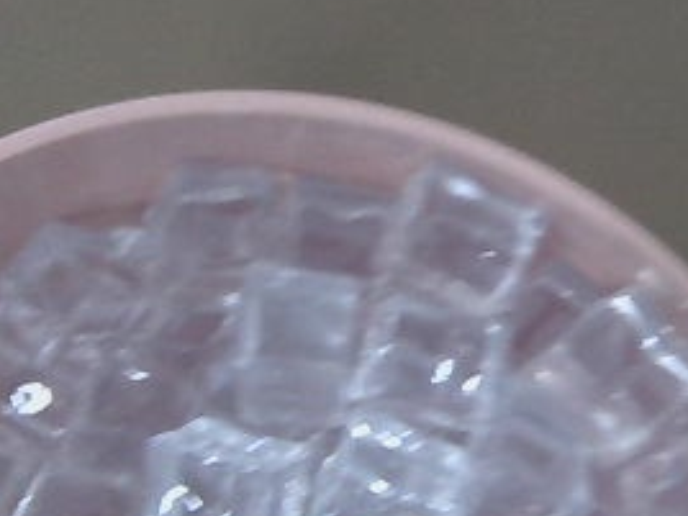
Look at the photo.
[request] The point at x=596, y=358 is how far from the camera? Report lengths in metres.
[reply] 0.210 metres from the camera.
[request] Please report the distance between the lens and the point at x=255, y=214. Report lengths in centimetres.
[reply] I'd estimate 22.7 centimetres.
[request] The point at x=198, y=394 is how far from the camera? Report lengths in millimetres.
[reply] Looks like 235 millimetres.
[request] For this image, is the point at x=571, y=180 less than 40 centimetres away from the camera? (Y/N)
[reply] Y.
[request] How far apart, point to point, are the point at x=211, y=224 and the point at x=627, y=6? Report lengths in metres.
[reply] They're about 0.116 metres apart.
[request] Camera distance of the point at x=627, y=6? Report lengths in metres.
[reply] Depth: 0.277 metres.
